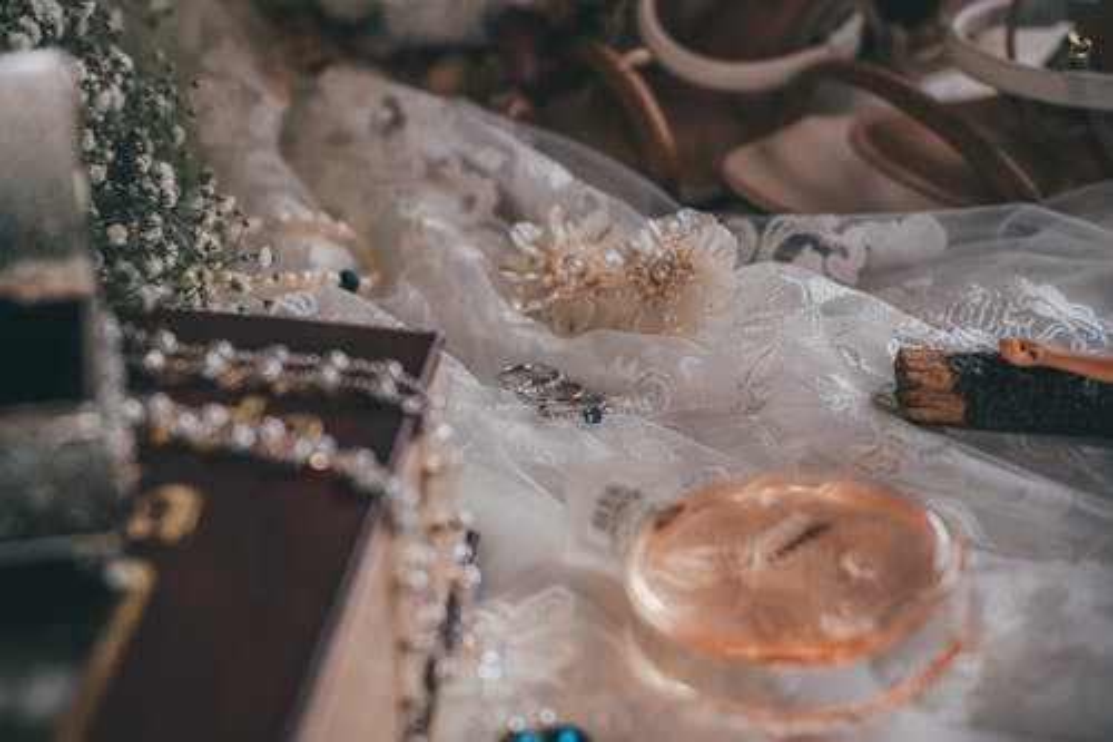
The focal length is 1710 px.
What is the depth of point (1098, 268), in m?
0.64
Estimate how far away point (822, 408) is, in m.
0.57
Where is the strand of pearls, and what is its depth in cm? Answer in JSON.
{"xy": [272, 368], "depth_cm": 46.0}
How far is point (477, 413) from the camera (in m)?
0.57
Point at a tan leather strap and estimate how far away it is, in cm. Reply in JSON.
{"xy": [927, 116], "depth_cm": 73.1}
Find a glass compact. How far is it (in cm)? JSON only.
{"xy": [795, 598], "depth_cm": 46.3}
